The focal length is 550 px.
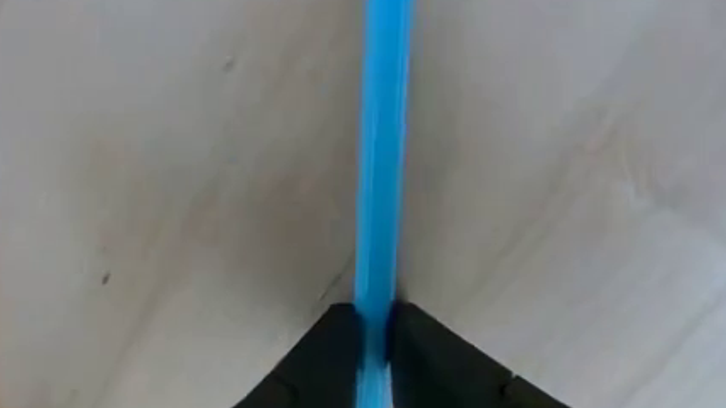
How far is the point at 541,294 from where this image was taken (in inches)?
4.36

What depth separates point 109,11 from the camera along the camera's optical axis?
0.293 feet

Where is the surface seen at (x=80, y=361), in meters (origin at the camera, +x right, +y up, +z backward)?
(-0.057, -0.032, -0.105)

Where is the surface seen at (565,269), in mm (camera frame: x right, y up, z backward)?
(39, -13, -110)

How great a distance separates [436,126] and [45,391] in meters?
0.095

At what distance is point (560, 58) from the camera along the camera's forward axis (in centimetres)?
9.9

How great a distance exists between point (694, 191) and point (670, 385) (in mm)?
42

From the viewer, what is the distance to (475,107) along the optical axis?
10.0 centimetres

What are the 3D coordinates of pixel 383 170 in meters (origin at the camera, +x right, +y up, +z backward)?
(0.003, 0.006, -0.100)

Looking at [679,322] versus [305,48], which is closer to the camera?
[305,48]

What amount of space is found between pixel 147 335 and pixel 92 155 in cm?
3.7

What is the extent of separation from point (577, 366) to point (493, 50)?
0.216 feet

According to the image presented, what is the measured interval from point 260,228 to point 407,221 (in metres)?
0.027

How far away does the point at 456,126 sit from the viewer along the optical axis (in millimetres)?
100

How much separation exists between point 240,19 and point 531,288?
0.241 feet

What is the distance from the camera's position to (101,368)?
0.347 ft

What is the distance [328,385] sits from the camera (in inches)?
2.73

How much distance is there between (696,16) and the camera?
100mm

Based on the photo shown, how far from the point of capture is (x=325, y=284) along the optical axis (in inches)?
4.17
